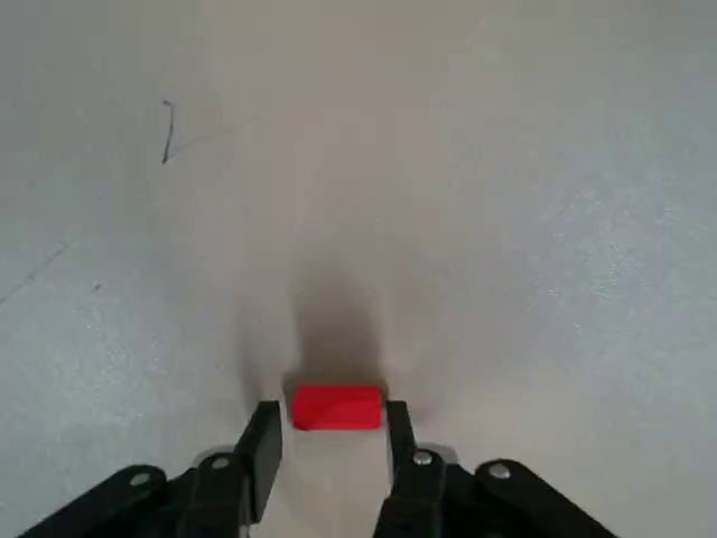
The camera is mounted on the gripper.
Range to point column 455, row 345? 6 inches from the camera.
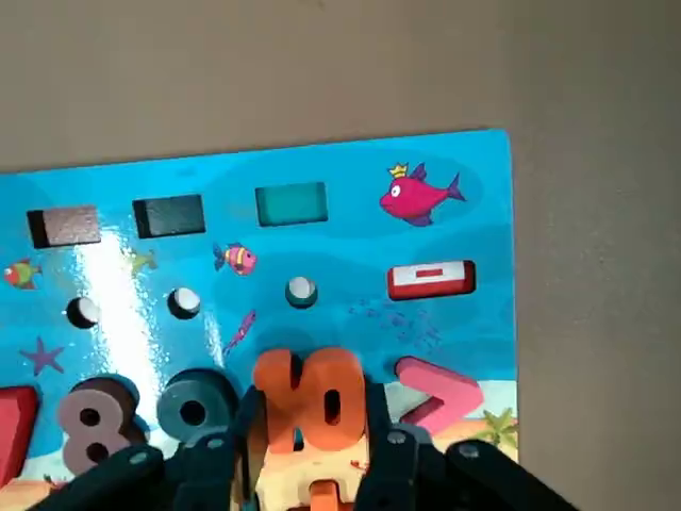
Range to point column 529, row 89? 6 inches from the camera.
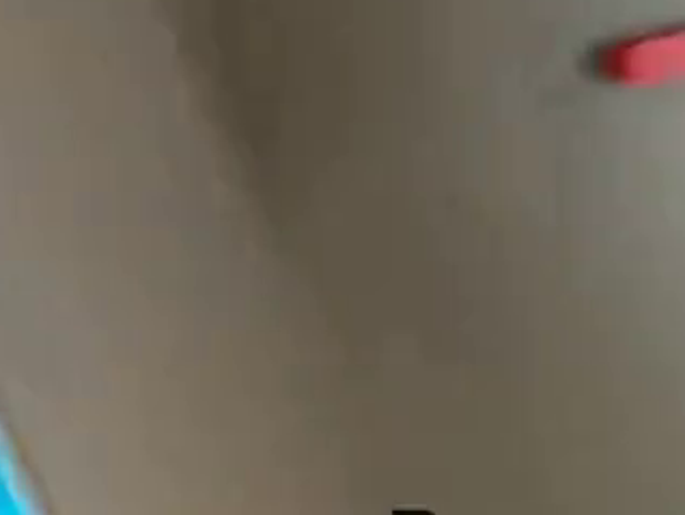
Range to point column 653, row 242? 11 inches from the camera.
